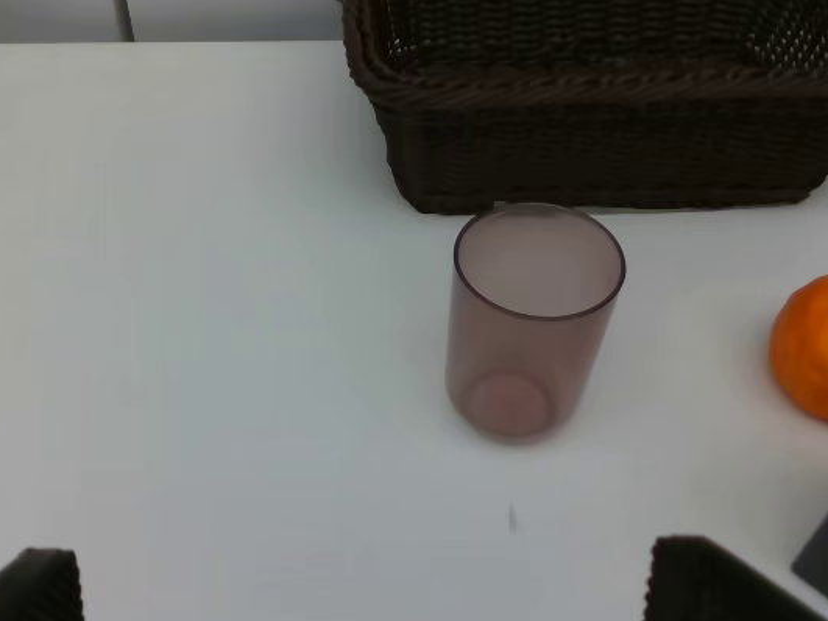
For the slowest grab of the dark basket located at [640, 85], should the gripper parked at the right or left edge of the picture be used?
Left
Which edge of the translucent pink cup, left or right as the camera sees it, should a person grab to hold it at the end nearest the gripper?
Left
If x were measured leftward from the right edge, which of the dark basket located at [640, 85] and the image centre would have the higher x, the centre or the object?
The centre
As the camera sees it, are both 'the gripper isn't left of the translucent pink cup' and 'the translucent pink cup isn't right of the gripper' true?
No
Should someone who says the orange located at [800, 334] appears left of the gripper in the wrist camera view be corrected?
Yes
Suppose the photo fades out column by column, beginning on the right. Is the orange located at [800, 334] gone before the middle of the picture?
Yes
